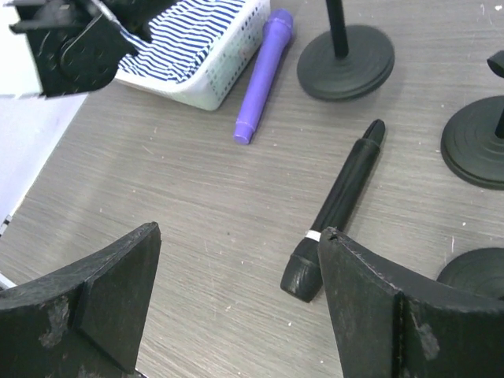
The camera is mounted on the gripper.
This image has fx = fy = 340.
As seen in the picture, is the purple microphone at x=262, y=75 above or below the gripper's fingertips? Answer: above
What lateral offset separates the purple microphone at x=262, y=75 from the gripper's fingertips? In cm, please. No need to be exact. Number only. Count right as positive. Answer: 3
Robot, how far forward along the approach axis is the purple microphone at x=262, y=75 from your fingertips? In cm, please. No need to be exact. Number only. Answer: 38
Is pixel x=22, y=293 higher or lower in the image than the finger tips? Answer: lower
